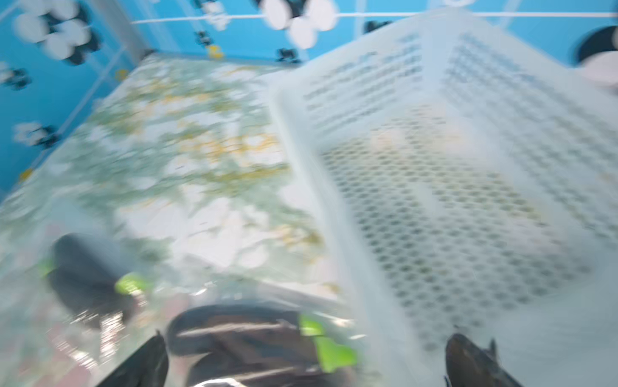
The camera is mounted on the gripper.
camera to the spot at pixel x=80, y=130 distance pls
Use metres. The spot at pixel x=80, y=130 sits about 0.568 m away.
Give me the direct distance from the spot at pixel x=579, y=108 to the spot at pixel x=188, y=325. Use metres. approx 0.424 m
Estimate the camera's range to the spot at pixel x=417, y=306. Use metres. I'd say 0.288 m.
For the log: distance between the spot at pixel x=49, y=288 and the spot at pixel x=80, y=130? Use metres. They're about 0.329 m apart.
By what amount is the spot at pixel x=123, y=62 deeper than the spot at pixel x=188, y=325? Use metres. It's 0.402 m deeper.
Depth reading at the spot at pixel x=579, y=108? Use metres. 0.273 m.
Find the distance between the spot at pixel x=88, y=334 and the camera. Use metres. The camera is 0.333 m from the spot at pixel x=88, y=334.
